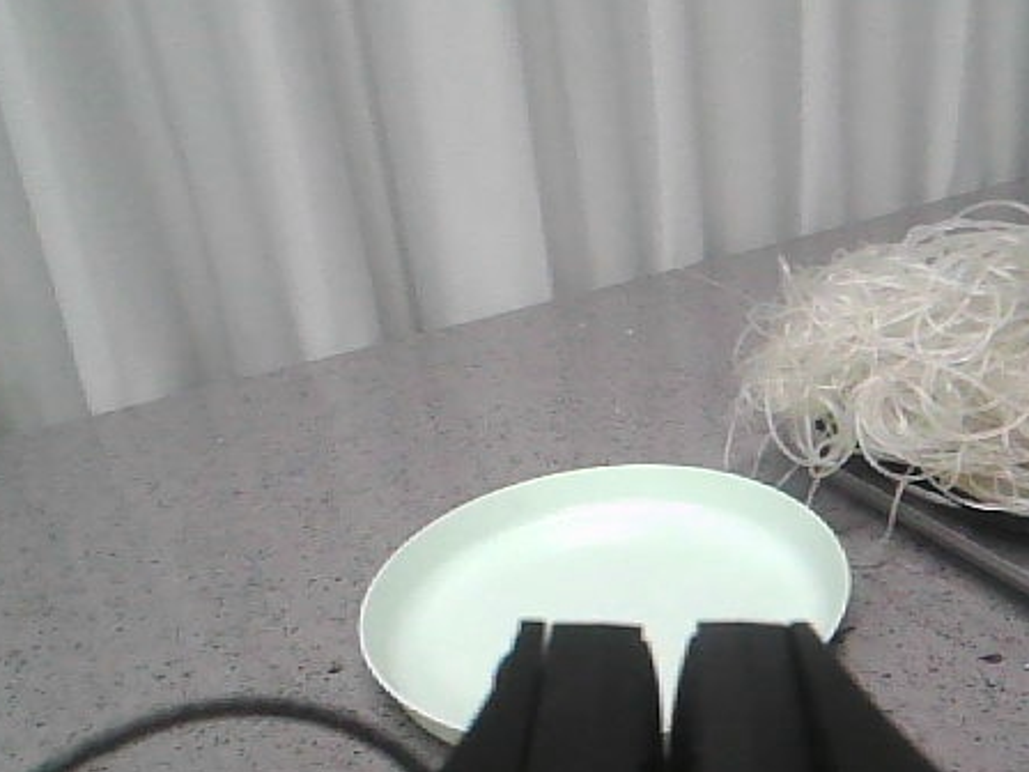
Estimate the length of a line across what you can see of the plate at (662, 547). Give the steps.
Real size ≈ 18.4 cm
Opposite edges: (362, 618), (847, 576)
Size in the image = √((847 - 362)² + (618 - 576)²) = 487 px
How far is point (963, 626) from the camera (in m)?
0.419
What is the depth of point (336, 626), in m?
0.461
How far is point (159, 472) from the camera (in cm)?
61.4
